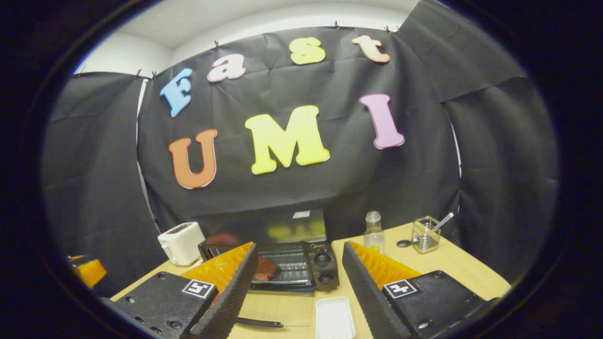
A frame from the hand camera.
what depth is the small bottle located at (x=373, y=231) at Depth: 17.5 in.
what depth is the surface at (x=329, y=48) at Depth: 30.4 in.
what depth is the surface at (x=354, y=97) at Depth: 30.1 in.
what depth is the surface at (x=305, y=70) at Depth: 30.5 in.
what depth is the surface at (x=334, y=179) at Depth: 30.2 in.
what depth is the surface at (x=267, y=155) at Depth: 30.5 in.
